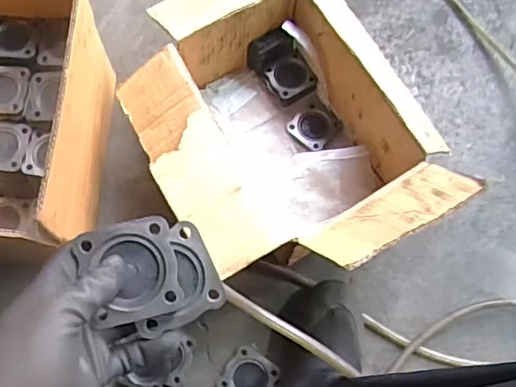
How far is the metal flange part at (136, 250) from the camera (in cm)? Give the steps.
Edges: (78, 276), (173, 250)
Actual size: about 7.1 cm
Size in pixels = sqrt((173 - 78)^2 + (276 - 250)^2) = 98 px
Focal length: about 550 px
Distance from the camera = focal length * actual size / size in pixels = 550 * 7.1 / 98 = 39.8 cm
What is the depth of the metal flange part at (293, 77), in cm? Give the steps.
Edges: (269, 90), (309, 67)
Actual size: about 7.3 cm
Size in pixels = sqrt((309 - 269)^2 + (90 - 67)^2) = 46 px
Distance from the camera = focal length * actual size / size in pixels = 550 * 7.3 / 46 = 87.3 cm
